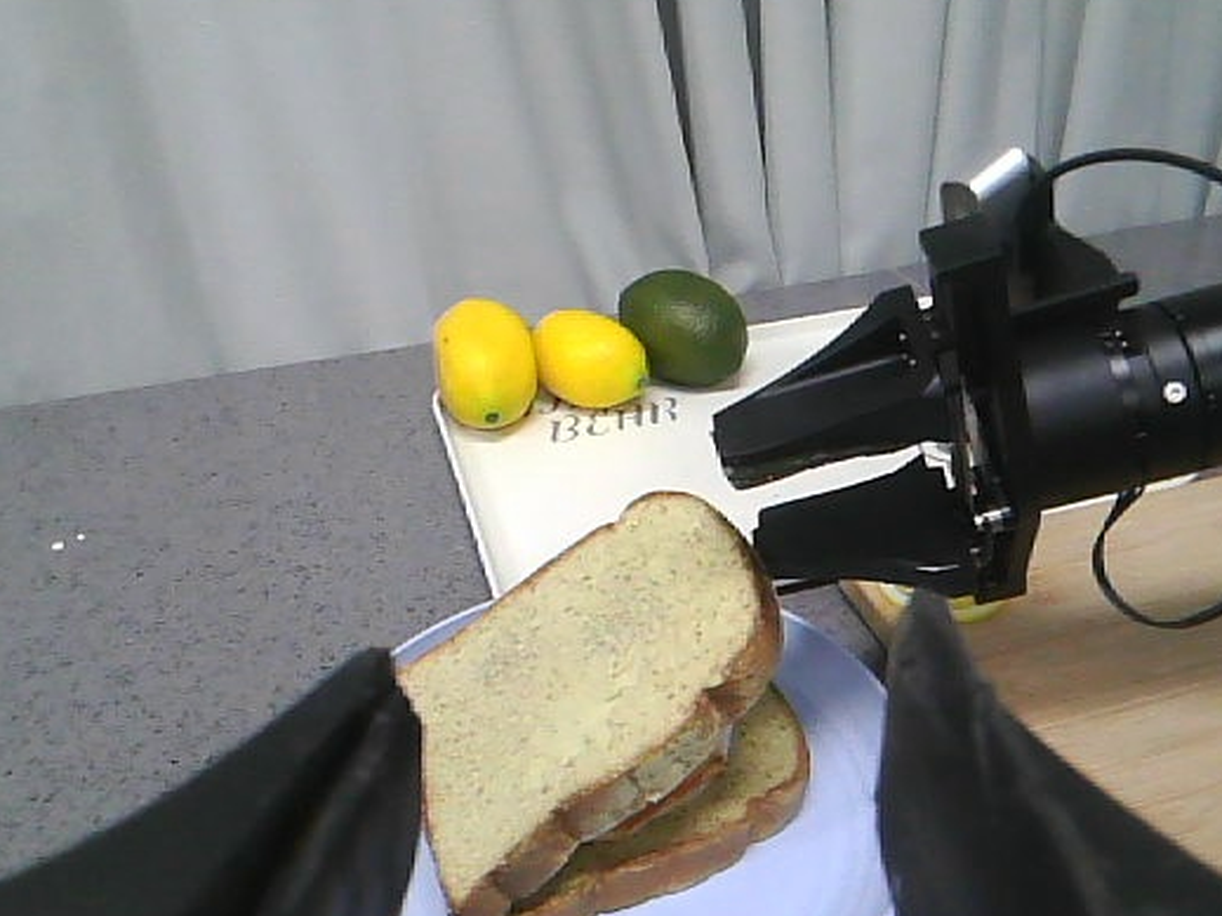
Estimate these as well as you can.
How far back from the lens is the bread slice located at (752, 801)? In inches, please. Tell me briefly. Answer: The depth of the bread slice located at (752, 801) is 16.1 inches.
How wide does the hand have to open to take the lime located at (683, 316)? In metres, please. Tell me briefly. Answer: The physical width of the lime located at (683, 316) comes out to 0.061 metres.
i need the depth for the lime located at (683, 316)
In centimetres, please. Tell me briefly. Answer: From where the picture was taken, the lime located at (683, 316) is about 69.1 centimetres away.
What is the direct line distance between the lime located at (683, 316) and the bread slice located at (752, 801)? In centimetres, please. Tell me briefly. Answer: Straight-line distance, the lime located at (683, 316) to the bread slice located at (752, 801): 35.2 centimetres.
